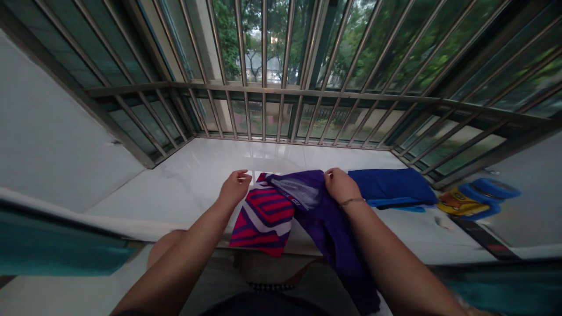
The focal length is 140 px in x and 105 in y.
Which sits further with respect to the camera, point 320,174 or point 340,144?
point 340,144

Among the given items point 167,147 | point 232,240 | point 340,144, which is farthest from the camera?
point 340,144

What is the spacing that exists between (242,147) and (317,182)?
0.744m

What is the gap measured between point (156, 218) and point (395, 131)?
1.539m

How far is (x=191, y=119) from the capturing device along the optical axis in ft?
2.988

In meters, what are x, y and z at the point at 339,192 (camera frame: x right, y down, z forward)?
(0.169, 0.138, 0.371)

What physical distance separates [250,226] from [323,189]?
256 millimetres

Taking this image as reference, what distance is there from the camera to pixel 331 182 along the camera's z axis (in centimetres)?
41.3

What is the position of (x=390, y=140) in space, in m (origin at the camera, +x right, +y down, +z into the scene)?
(0.829, -0.126, 0.998)

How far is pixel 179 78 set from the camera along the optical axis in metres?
0.681

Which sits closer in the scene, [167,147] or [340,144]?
[167,147]

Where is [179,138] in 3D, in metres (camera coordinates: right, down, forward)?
(-0.625, -0.125, 0.872)

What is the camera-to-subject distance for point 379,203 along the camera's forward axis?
1.763 ft

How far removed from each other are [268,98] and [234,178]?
0.642m

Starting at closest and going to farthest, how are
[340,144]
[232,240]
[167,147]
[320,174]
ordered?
1. [232,240]
2. [320,174]
3. [167,147]
4. [340,144]

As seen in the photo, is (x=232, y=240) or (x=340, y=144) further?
(x=340, y=144)

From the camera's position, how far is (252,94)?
2.466 feet

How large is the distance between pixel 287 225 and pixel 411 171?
551 mm

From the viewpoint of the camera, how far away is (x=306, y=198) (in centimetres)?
42.5

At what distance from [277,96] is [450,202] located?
0.991m

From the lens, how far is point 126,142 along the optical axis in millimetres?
580

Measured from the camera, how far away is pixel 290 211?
401 millimetres

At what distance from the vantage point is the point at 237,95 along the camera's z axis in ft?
2.691
